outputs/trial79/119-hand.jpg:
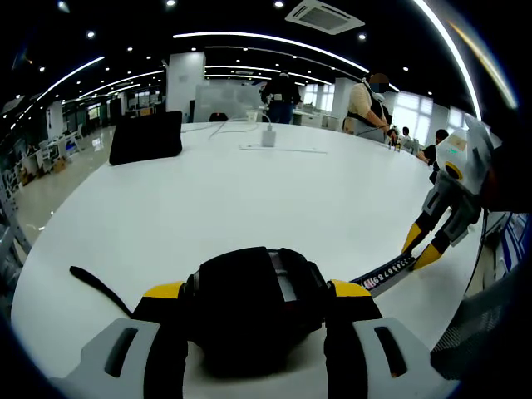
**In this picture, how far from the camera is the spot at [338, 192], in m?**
0.33

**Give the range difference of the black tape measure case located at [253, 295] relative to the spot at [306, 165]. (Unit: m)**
-0.38

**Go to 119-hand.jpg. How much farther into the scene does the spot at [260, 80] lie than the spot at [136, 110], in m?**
1.23

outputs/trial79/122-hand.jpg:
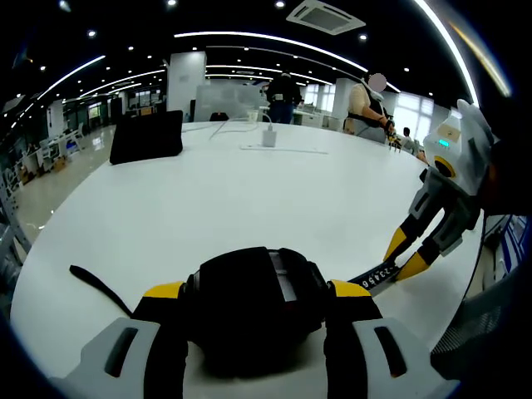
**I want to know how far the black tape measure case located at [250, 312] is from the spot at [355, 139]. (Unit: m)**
1.25

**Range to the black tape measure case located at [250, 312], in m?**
0.06

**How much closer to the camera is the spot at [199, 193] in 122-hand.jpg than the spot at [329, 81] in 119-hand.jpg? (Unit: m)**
4.72

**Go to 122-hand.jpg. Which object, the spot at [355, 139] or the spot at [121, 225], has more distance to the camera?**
spot at [355, 139]

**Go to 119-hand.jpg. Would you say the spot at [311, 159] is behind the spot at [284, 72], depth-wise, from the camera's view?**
No

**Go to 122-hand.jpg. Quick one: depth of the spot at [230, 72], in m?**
4.87

